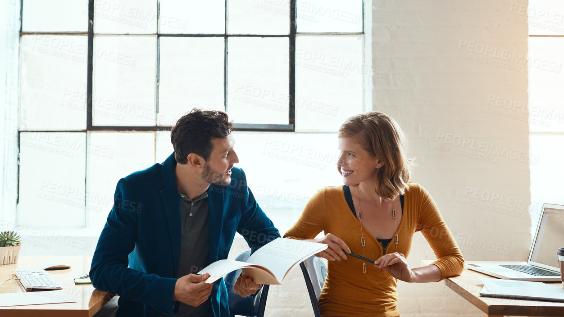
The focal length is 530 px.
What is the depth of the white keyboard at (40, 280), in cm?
195.8
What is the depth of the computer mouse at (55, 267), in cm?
226.6
